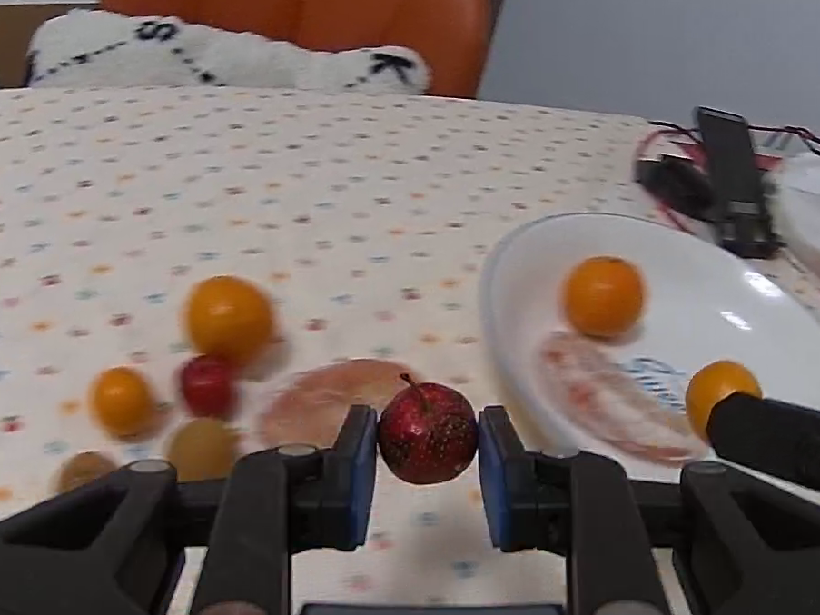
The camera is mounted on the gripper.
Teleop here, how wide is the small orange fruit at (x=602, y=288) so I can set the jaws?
roughly 41 mm
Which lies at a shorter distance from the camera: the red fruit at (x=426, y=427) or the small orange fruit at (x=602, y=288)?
It looks like the red fruit is nearer.
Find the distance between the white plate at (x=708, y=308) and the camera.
Its depth is about 357 mm.
